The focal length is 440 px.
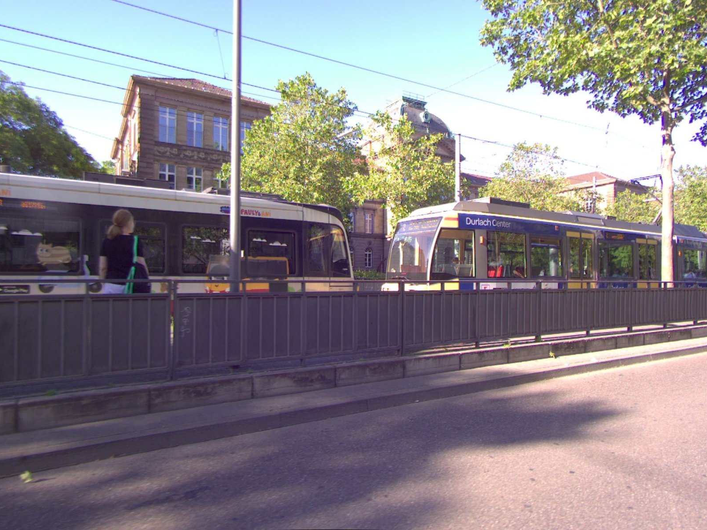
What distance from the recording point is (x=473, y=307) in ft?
21.2

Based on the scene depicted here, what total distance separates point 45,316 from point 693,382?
310 inches

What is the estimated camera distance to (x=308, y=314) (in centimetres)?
493

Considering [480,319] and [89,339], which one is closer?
[89,339]

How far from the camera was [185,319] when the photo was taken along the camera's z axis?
4.21 meters

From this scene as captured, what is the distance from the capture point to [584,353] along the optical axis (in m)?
7.41

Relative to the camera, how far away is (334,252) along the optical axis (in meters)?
13.1

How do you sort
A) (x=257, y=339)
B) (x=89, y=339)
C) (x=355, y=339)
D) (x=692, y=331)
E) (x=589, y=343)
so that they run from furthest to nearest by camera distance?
(x=692, y=331) → (x=589, y=343) → (x=355, y=339) → (x=257, y=339) → (x=89, y=339)

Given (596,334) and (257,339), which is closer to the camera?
(257,339)

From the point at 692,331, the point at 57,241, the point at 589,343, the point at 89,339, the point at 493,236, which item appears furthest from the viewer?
the point at 493,236

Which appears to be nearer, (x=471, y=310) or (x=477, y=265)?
(x=471, y=310)

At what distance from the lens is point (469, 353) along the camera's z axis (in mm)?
6167

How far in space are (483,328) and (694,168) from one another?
245ft

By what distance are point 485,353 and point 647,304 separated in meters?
5.16

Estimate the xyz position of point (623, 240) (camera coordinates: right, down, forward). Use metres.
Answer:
(9.72, -0.85, 16.16)

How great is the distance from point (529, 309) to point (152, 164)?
34.3m

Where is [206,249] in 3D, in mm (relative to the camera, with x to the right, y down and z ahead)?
(-3887, -397, 11296)

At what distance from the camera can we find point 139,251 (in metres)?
4.46

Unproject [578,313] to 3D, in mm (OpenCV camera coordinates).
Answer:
(3984, 824, 7916)

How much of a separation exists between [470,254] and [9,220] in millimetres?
11924

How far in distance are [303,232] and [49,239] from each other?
20.2 ft

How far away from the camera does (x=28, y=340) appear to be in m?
3.51

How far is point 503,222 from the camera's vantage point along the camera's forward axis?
12.5m
